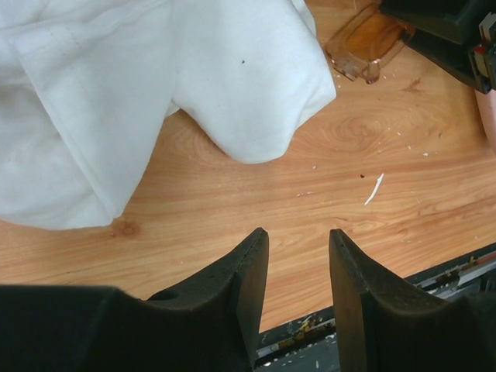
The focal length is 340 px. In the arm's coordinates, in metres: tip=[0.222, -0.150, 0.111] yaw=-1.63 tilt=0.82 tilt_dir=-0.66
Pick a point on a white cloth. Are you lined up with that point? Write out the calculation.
White cloth: pixel (119, 77)
Spot straight below the gripper: (222, 185)
Error right in the picture ≈ -0.062 m
Error up in the picture ≈ 0.064 m
Picture right, in the arm's axes = (cos(yaw), sin(yaw)) = (cos(-1.63), sin(-1.63)) = (-0.059, -0.998)
Picture up, in the arm's axes = (-sin(yaw), cos(yaw)) = (0.998, -0.059)
Move = error right · picture right + error up · picture up = -0.062 · (-0.059, -0.998) + 0.064 · (0.998, -0.059) = (0.068, 0.058) m
Goal = tip + move = (0.222, -0.150) + (0.068, 0.058) = (0.290, -0.092) m
Distance to move = √(0.068² + 0.058²) = 0.089 m
Lined up (within 0.02 m)? 0.089 ≥ 0.02, so no
